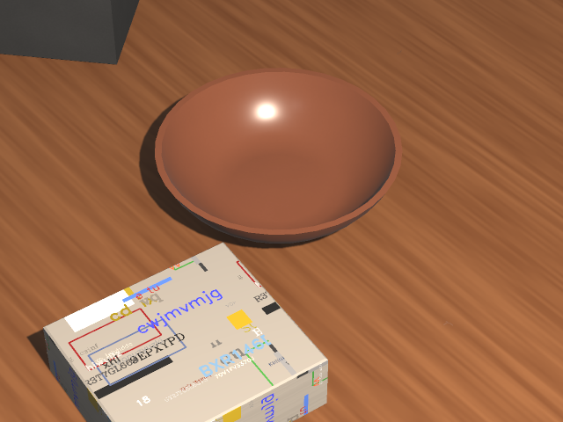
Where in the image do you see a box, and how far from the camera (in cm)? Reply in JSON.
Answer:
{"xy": [188, 350], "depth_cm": 56.9}

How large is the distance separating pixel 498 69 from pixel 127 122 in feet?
0.612

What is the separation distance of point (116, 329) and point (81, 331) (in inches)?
0.54

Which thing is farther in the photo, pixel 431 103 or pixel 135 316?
pixel 431 103

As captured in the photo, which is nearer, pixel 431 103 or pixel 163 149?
pixel 163 149

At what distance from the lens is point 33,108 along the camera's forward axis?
0.714 m

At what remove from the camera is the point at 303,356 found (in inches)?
22.33

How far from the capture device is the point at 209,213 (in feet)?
2.131

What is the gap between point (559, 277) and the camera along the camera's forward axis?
63.6 cm

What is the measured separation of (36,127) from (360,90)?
0.513 ft

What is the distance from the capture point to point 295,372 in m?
0.562

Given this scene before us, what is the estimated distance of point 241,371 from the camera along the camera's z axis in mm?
562

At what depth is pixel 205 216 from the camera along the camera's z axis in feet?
2.036

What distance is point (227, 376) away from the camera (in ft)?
1.837

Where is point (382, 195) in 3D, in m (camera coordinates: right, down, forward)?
(0.043, -0.007, 0.630)

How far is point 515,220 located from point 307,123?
4.25 inches

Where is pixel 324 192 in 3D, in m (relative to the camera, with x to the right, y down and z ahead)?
(0.019, -0.009, 0.667)

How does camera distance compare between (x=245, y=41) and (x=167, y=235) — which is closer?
(x=167, y=235)
